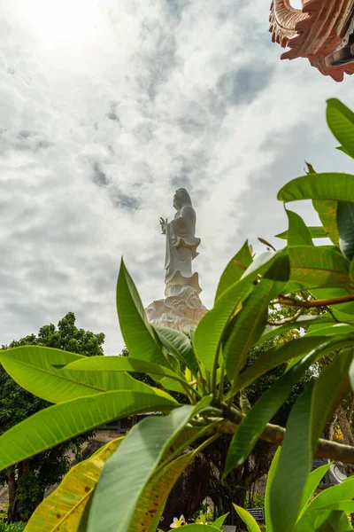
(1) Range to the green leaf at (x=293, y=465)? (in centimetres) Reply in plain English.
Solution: Somewhere near 87.3 cm.
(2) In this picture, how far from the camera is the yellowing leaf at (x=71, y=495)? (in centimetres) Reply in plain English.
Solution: Maybe 91.1 cm.
